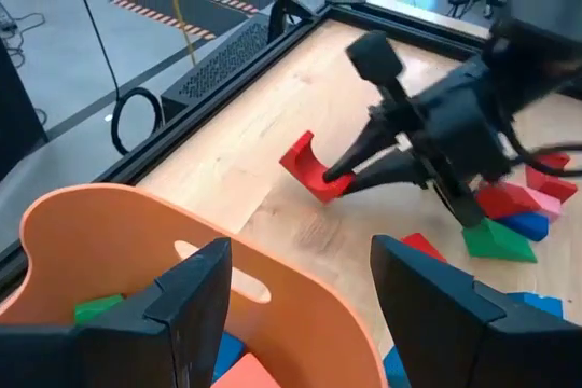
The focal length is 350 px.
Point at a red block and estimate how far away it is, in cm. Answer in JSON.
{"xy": [300, 162], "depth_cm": 31.6}
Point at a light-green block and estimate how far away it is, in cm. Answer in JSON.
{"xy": [494, 241], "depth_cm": 30.7}
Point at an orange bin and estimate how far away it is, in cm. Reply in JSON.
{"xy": [100, 231], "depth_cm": 19.3}
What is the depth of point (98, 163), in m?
1.441
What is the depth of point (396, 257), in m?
0.087
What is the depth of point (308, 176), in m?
0.320
